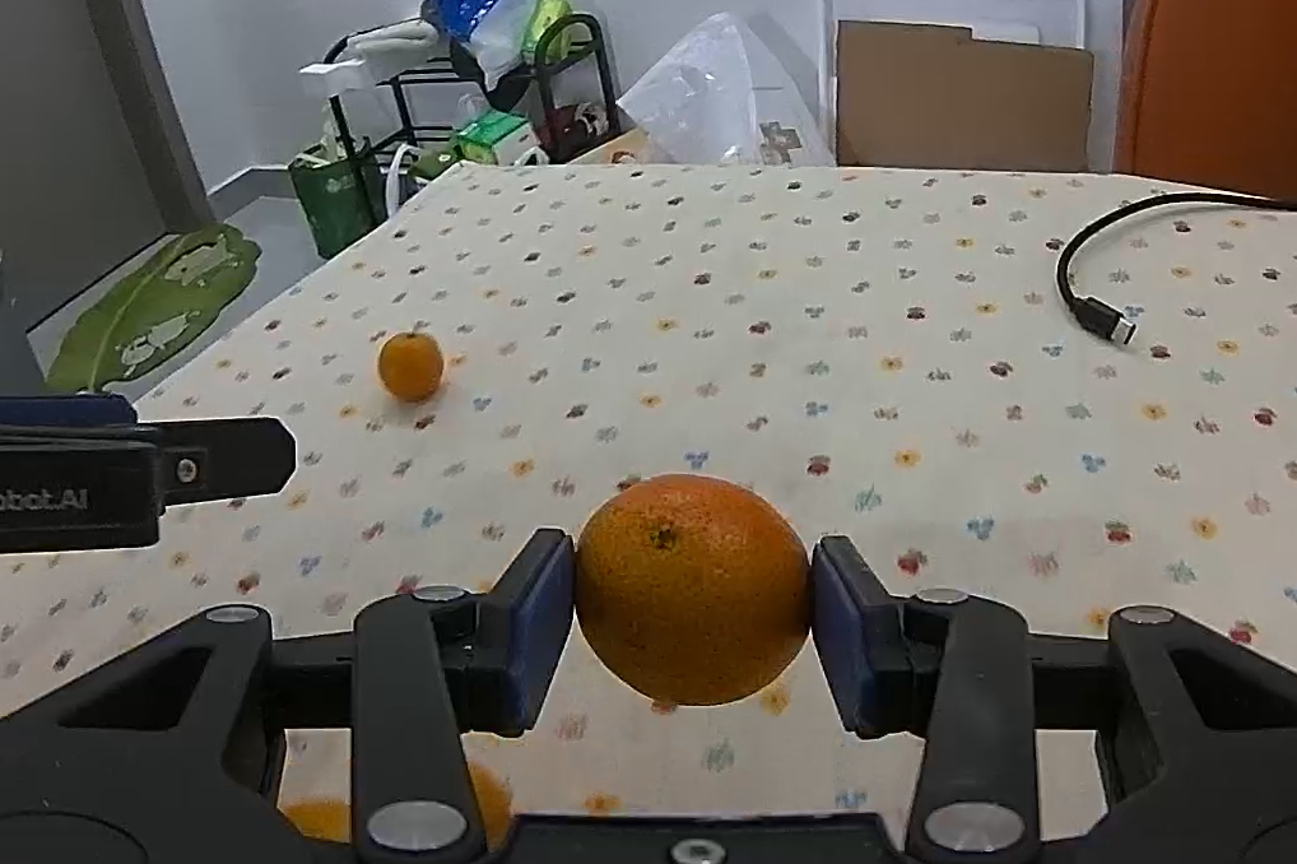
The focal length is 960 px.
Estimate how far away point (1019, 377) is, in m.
0.28
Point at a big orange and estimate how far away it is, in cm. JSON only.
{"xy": [695, 589], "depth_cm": 11.9}
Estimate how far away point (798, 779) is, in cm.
18.6
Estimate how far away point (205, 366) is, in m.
0.37
